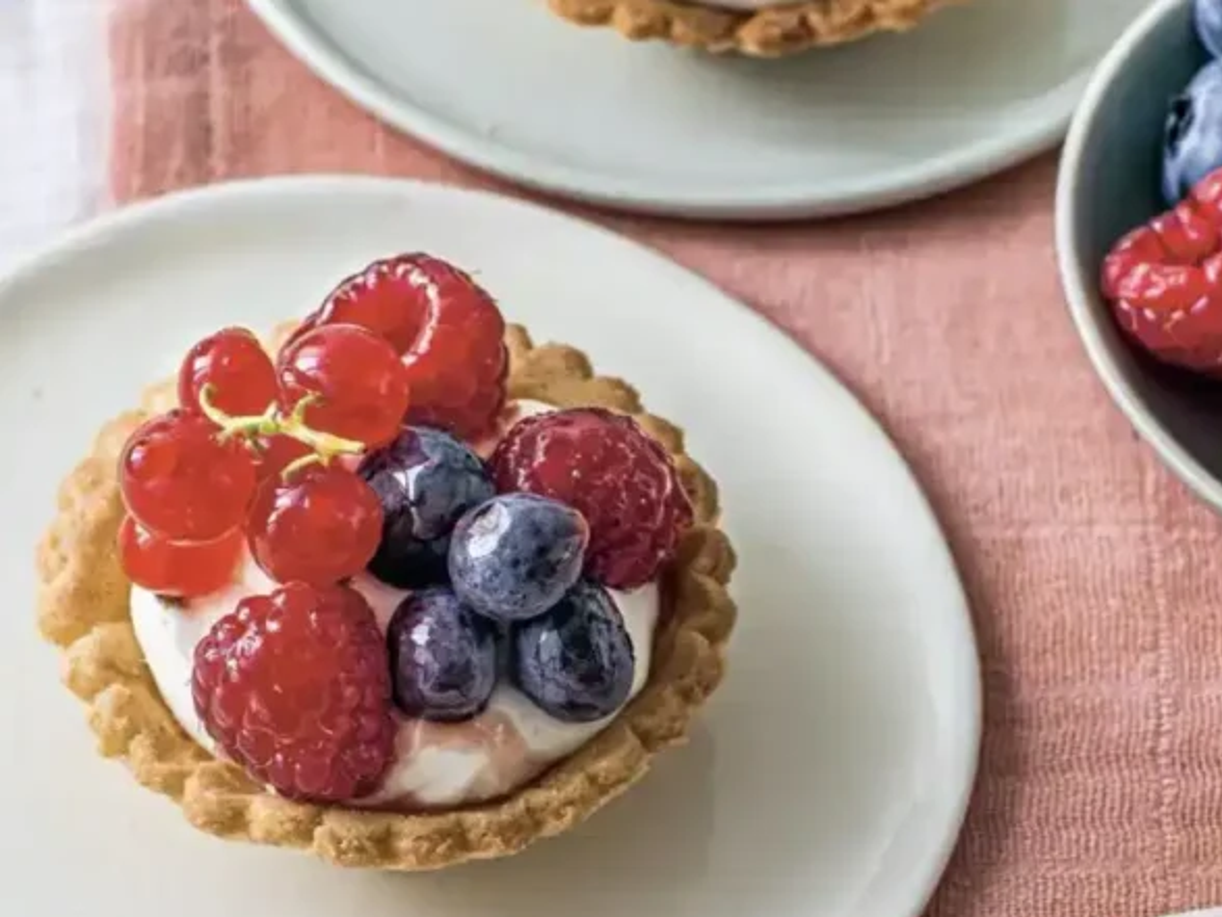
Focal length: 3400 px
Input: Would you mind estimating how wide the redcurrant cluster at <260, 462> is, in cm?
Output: 3.8cm
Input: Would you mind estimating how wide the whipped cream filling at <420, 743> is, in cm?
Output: 5.3cm
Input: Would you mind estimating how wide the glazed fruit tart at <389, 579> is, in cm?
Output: 7.7cm
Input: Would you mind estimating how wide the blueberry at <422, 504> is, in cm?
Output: 1.8cm
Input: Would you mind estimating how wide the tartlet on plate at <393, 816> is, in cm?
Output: 7.6cm
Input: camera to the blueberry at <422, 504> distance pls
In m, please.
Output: 0.376m
